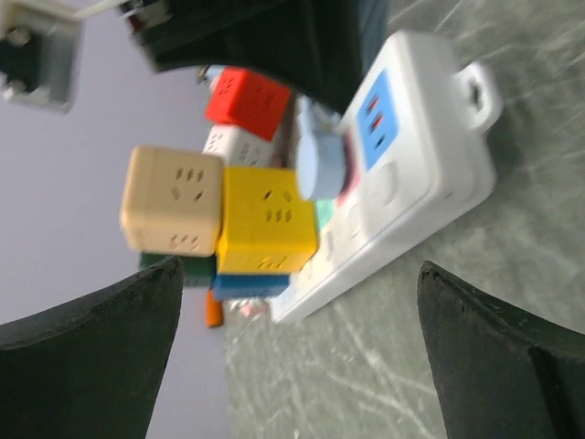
estimated depth of the spot at pixel x=421, y=169 ... 15 centimetres.
the spot at pixel x=364, y=221 depth estimate ... 19 centimetres.
farthest of the spot at pixel x=11, y=242 and the spot at pixel x=537, y=26 ... The spot at pixel x=11, y=242.
depth of the spot at pixel x=494, y=262 ... 20 centimetres.
